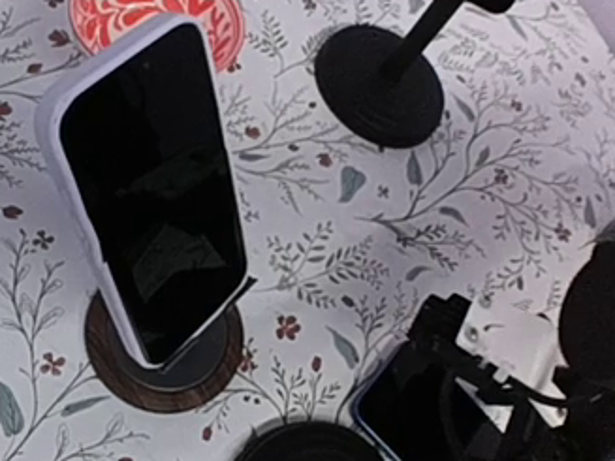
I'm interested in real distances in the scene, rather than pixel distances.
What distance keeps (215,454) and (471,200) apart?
282 millimetres

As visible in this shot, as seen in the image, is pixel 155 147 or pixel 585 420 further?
pixel 585 420

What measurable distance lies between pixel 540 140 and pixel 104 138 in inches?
18.47

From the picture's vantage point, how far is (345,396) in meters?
0.396

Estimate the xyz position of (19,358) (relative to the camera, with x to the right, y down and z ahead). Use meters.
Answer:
(-0.158, 0.072, 0.326)

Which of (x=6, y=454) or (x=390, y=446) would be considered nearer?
(x=6, y=454)

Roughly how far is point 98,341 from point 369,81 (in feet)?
0.936

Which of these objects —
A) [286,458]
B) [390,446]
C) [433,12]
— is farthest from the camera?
[433,12]

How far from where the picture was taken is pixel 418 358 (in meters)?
0.414

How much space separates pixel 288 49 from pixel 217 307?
0.261 meters

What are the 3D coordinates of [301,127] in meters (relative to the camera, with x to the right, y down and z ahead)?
(-0.003, -0.075, 0.465)

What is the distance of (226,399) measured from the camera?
0.365m

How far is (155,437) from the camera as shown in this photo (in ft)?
1.116

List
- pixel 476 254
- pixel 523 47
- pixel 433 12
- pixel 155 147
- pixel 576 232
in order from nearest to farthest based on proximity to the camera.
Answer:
pixel 155 147 → pixel 433 12 → pixel 476 254 → pixel 576 232 → pixel 523 47

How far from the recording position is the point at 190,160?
24.5 cm

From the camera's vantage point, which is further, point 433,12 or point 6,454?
point 433,12

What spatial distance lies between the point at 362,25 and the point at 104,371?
343 mm

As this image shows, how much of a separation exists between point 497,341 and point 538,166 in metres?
0.282

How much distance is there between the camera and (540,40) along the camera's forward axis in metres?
0.641

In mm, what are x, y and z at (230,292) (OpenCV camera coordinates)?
(-37, 30, 309)

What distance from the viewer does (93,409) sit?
332mm

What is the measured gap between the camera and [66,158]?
190 mm

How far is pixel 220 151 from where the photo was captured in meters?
0.258
